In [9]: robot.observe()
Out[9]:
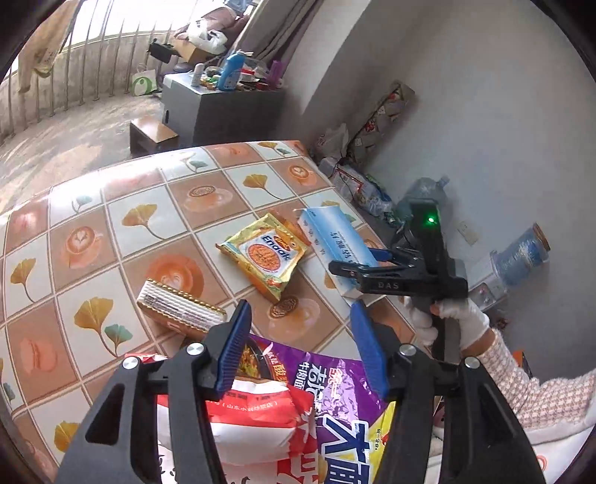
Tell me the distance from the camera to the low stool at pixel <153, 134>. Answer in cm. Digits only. 76.3
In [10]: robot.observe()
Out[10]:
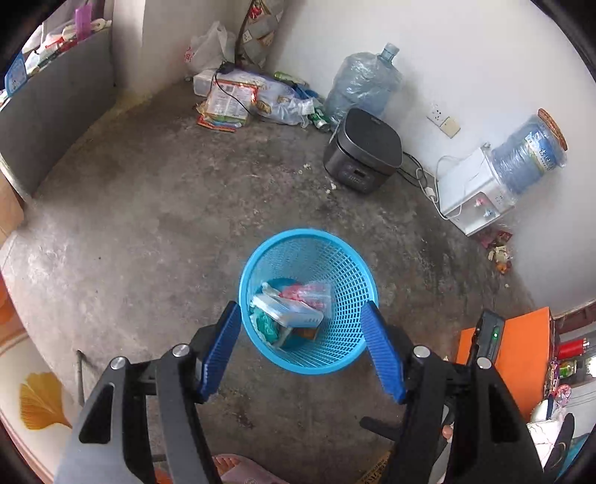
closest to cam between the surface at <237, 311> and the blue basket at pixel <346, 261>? surface at <237, 311>
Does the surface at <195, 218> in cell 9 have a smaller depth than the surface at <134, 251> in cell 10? yes
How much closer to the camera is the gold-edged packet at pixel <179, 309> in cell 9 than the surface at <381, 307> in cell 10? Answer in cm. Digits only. 50.7
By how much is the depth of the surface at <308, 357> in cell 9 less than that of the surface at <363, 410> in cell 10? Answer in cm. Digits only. 31.1
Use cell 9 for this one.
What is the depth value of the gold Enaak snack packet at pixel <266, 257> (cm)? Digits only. 27.9
